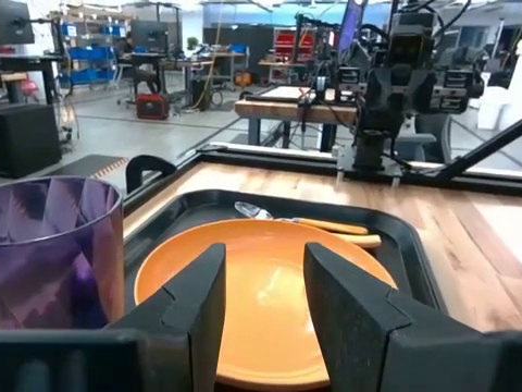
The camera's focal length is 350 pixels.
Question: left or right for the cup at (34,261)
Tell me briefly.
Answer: My answer: left.

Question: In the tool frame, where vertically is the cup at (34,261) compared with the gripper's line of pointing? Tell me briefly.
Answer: Offset is 2.6 cm down.

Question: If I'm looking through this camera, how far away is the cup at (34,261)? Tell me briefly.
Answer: Estimated at 15.9 cm.

